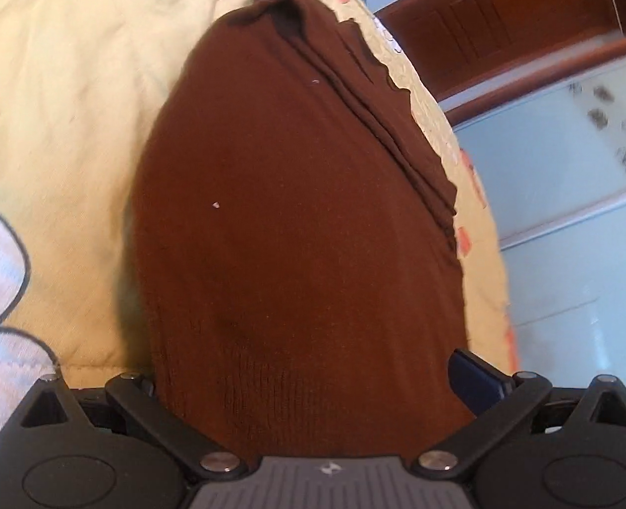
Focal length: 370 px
Query: How far back from the yellow bedspread near (x=47, y=97) is the wooden door near (x=508, y=13) along the optical axis in mm?
Result: 1849
Query: How far back from point (x=64, y=76) is point (x=614, y=210) along the optical axis in mm?
Result: 775
Query: How far back from point (x=188, y=356) is point (x=371, y=201) along the optical axis in mm?
Result: 178
Query: How far back from point (x=207, y=384) is point (x=240, y=101) along the optical axis in mm?
Result: 76
Query: Point (x=354, y=62) — depth in mm?
Result: 413
